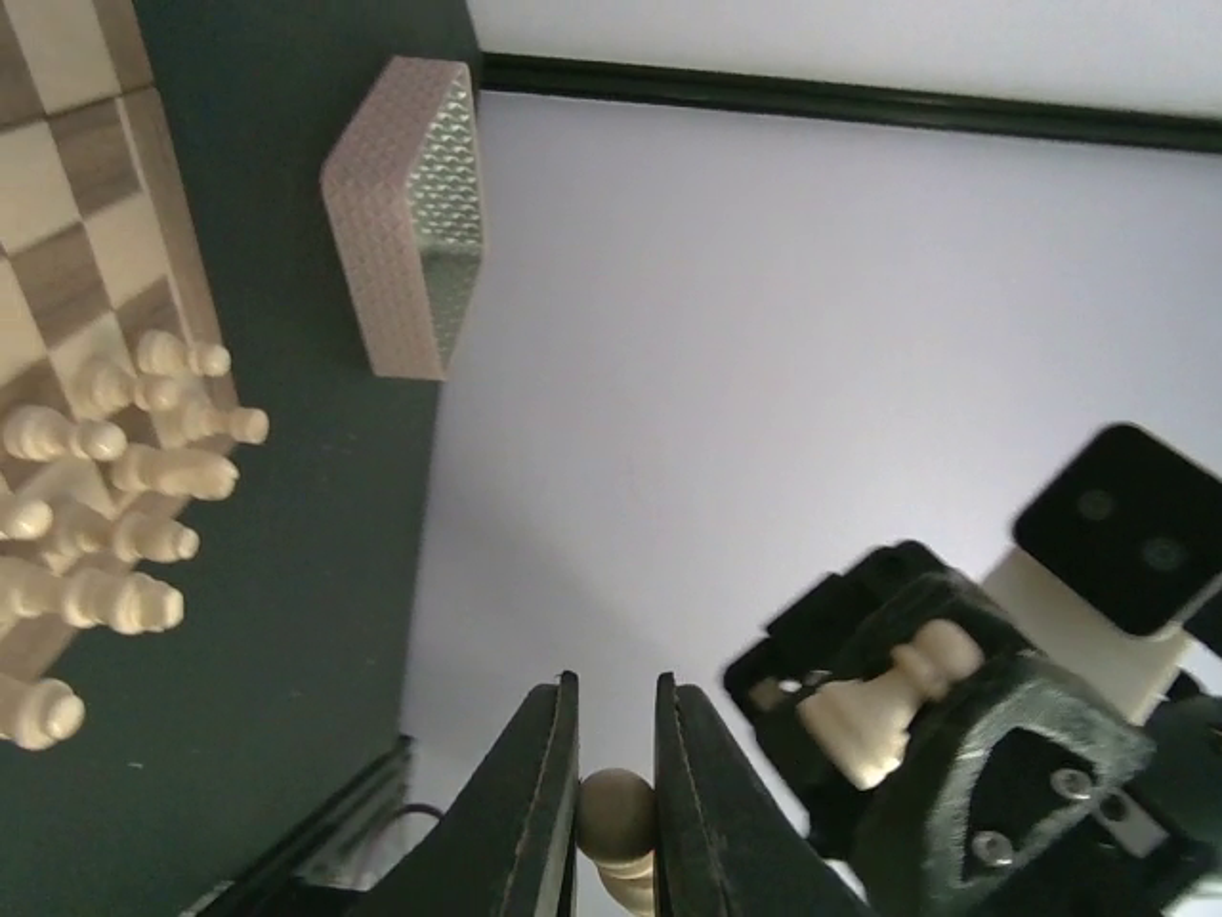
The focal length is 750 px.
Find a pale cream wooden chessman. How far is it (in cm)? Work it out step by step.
Pixel: (854, 717)
Edge pixels: (827, 753), (969, 636)
Span in pixels = sqrt((969 - 827)**2 + (753 - 636)**2) = 184 px
Actual span ~ 3.0 cm
Distance from the camera = focal length * actual span / span in pixels = 750 * 3.0 / 184 = 12.2 cm
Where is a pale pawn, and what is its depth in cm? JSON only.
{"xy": [163, 354], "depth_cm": 25.7}
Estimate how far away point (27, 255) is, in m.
0.207
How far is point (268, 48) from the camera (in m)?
0.364
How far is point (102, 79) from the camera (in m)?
0.227
